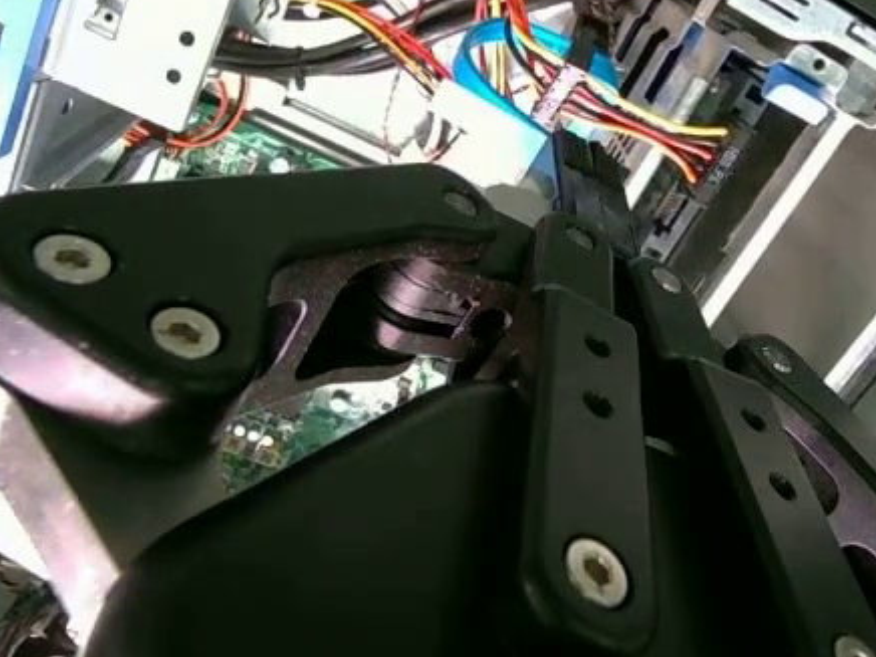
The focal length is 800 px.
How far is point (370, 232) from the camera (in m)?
0.10
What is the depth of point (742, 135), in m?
0.20
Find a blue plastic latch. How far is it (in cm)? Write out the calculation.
Pixel: (790, 91)
Edge pixels: (768, 77), (829, 112)
Size in pixels = sqrt((829 - 768)^2 + (112 - 77)^2) = 70 px
Physical size ≈ 1.9 cm
Depth = focal length * physical size / size in pixels = 800 * 1.9 / 70 = 21.7 cm
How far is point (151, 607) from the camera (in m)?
0.05
